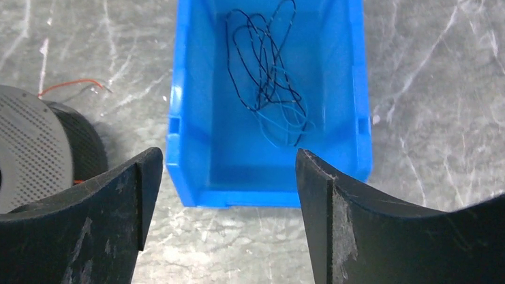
Give a pixel on the bin, and its distance along the optical axis in m.
(180, 93), 0.23 meters
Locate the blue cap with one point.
not in view
